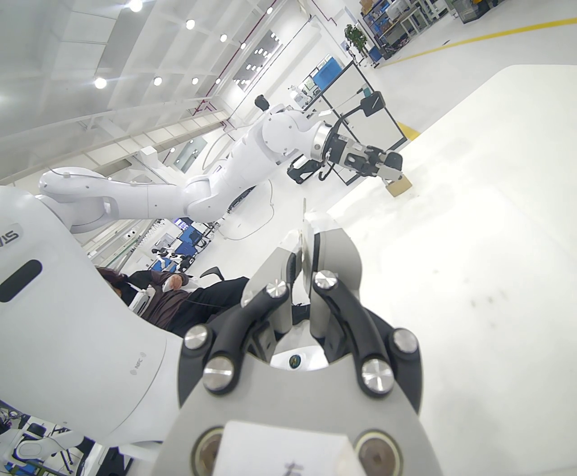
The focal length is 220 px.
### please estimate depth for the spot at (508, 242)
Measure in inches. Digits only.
9.6

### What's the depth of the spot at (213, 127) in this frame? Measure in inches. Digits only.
234.0

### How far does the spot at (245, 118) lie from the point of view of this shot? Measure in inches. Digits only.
229.7

